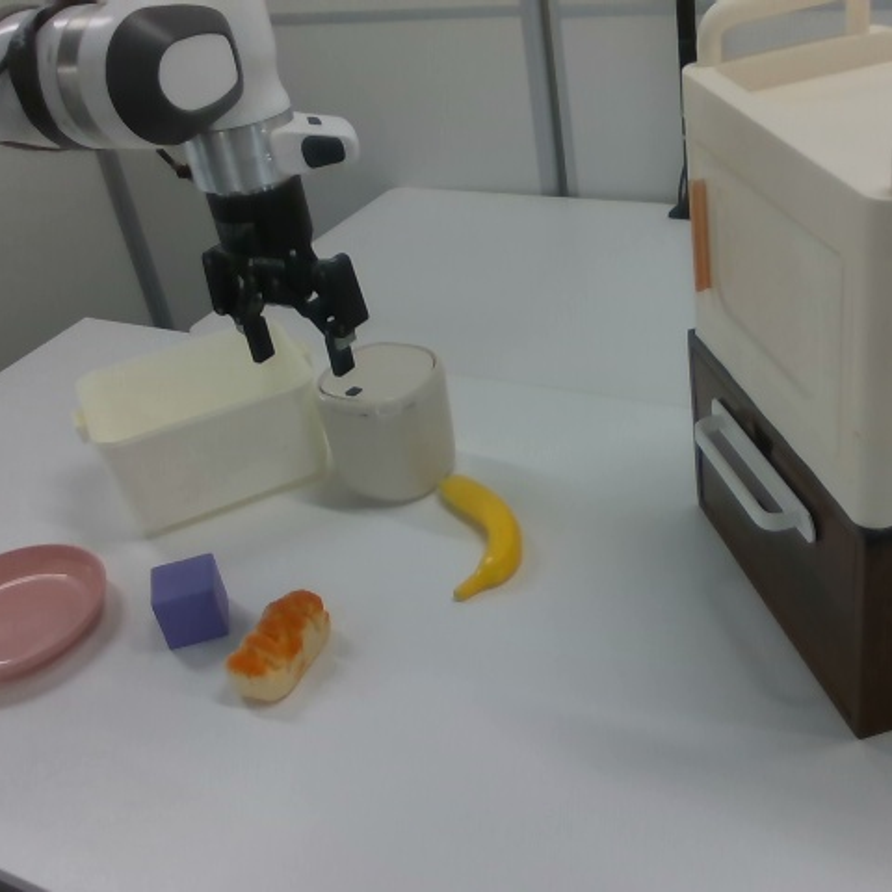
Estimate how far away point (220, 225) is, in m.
0.887
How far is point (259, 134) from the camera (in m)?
0.840
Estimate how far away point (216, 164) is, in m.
0.845
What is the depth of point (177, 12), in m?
0.755
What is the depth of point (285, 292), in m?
0.916
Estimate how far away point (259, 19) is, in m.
0.820
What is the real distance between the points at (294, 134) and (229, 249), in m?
0.109
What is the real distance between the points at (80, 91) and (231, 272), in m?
0.238
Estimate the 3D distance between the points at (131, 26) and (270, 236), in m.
0.195
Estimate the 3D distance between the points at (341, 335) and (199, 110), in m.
0.222
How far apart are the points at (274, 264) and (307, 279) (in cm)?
3.2
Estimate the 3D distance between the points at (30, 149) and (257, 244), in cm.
17.4
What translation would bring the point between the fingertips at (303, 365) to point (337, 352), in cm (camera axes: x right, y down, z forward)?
3.6, -0.8, -4.1
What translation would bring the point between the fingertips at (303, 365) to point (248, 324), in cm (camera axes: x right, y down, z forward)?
-4.8, -3.5, 0.0
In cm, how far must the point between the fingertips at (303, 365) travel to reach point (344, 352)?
6.1
